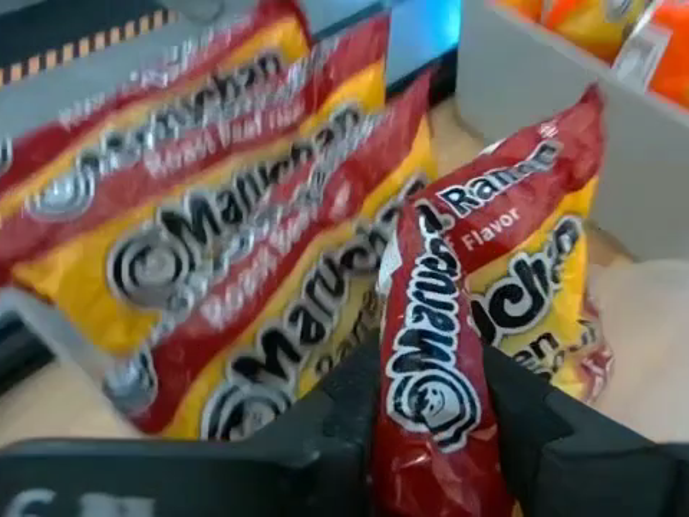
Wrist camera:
The range from the camera to the red packet located at [438, 359] is 7 cm.
Between the spot at [172, 79] and the spot at [439, 262], the greater distance from the camera belongs to the spot at [172, 79].
From where the picture was taken, the spot at [45, 200] is about 12 cm away.
The segment joining the spot at [45, 200] and the red packet located at [438, 359] has a length of 11 cm.
